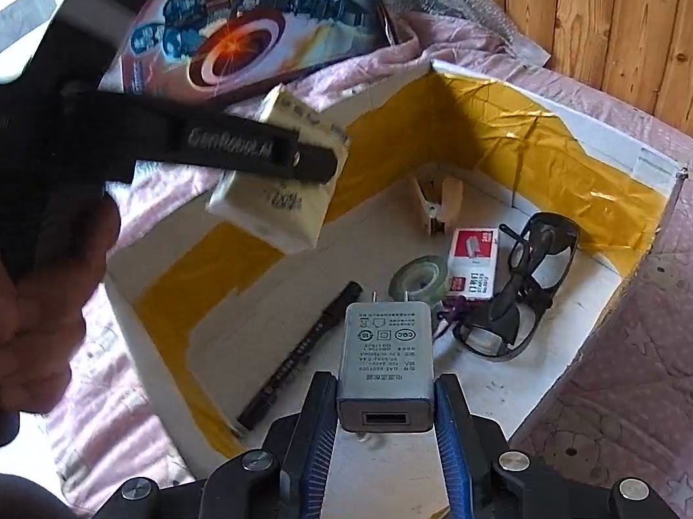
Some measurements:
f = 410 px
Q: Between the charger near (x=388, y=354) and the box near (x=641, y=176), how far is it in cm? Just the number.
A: 22.2
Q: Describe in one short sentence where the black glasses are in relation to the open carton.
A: The black glasses are inside the open carton.
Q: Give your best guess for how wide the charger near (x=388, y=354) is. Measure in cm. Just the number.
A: 2.9
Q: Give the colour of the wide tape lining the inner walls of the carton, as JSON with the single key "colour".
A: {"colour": "yellow"}
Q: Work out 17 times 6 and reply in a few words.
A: It is 102.
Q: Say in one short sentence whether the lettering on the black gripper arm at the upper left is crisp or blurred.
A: The lettering on the black arm is somewhat blurred.
